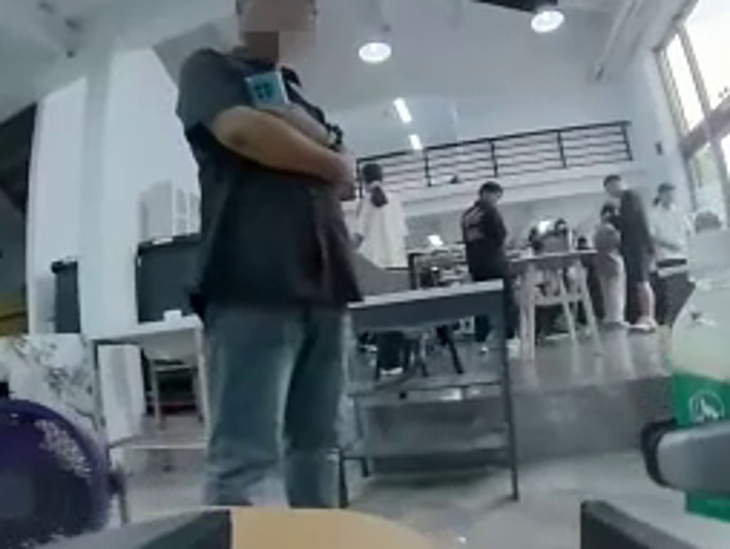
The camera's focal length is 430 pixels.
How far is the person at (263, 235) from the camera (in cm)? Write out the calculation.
Real size: about 27.9 cm
Edges: (203, 240), (344, 229)
Size in pixels = sqrt((344 - 203)^2 + (240 - 229)^2) = 141 px
Depth = focal length * real size / size in pixels = 430 * 27.9 / 141 = 85.1 cm
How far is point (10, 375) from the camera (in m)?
1.625
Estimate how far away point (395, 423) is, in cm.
193.9
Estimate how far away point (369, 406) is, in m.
1.970
